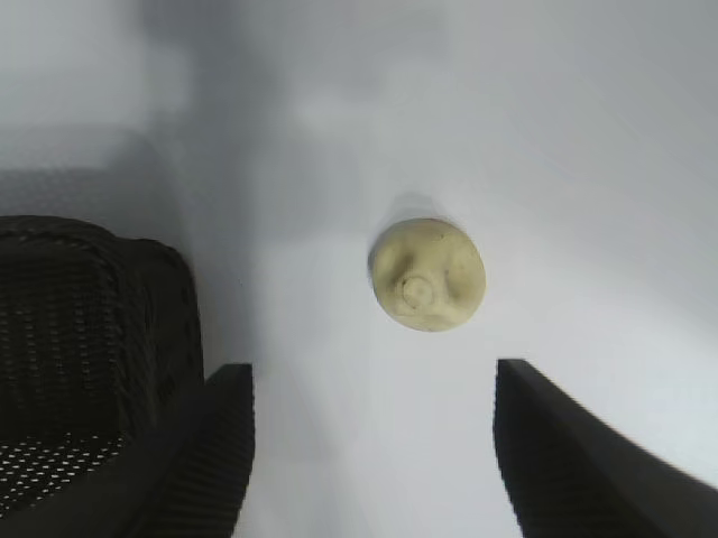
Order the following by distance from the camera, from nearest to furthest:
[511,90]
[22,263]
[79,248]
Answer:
[79,248]
[511,90]
[22,263]

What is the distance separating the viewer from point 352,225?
34.2 centimetres

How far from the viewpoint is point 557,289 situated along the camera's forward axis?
320 mm

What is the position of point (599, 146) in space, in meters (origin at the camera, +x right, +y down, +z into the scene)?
(0.126, -0.059, 0.309)

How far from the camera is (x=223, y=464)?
0.101 meters

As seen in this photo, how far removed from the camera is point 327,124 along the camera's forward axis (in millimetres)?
340

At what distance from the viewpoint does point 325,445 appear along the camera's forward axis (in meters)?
0.358

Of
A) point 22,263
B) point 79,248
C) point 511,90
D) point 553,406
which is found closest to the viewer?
point 553,406

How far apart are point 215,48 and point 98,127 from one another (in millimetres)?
94

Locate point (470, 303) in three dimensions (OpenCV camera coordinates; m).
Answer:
(0.058, 0.025, 0.308)

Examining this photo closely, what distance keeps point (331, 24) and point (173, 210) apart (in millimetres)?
150

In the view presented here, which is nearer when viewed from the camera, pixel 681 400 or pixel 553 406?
pixel 553 406

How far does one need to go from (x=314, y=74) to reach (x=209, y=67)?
6.7 centimetres

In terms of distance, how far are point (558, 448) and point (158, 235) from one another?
0.326m

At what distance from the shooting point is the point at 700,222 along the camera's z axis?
0.302 metres

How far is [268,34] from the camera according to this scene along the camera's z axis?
342 millimetres

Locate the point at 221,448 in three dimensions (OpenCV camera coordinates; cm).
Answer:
(-2.4, 3.3, 10.0)

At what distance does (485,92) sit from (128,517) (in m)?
0.295

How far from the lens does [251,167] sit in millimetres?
353

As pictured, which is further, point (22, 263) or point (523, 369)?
point (22, 263)

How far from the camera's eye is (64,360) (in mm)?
387

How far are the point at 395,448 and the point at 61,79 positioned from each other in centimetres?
31.6
